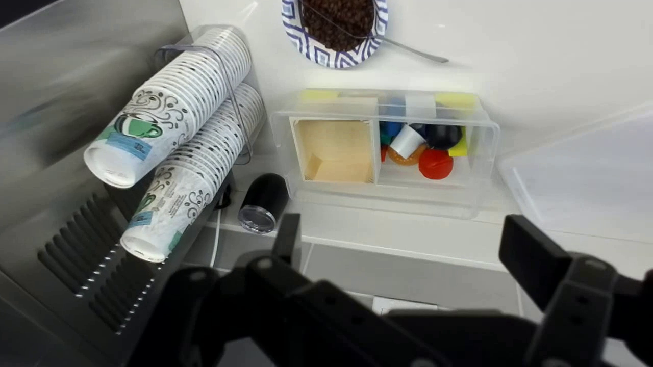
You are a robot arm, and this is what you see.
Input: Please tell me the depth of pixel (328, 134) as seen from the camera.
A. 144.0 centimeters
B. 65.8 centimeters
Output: B. 65.8 centimeters
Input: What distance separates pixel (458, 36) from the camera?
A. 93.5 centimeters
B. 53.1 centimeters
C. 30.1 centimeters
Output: B. 53.1 centimeters
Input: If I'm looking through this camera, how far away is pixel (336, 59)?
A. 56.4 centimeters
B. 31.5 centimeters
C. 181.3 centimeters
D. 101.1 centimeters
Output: A. 56.4 centimeters
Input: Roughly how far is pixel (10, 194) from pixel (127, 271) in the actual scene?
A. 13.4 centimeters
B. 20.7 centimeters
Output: B. 20.7 centimeters
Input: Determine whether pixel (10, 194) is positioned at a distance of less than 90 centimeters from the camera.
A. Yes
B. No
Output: A. Yes
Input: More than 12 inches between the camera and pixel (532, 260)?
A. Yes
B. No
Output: B. No
